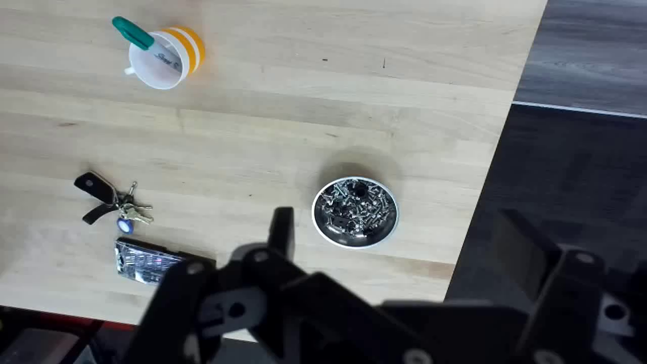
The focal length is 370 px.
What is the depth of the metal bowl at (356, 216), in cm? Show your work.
Physical size ≈ 14.8 cm
Edge pixels: (311, 212), (399, 212)
Size in the image = 399 - 311 = 88 px
Distance from the camera = focal length × physical size / size in the image = 370 × 14.8 / 88 = 62.2 cm
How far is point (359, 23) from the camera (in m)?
0.515
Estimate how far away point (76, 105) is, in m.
0.620
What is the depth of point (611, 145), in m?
1.489
